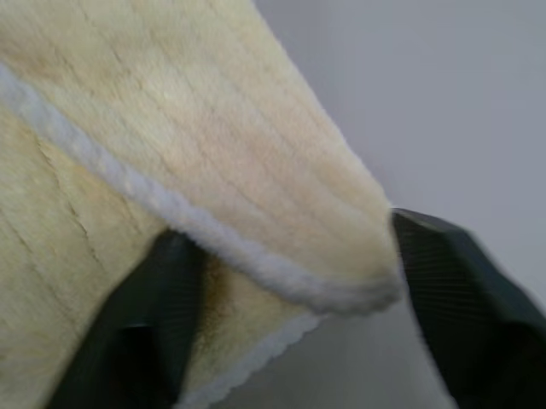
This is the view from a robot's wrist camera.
d(point (185, 174), point (464, 237)) (inches): 3
point (218, 298) depth (inches): 3
point (351, 244) depth from viewpoint (inches): 4
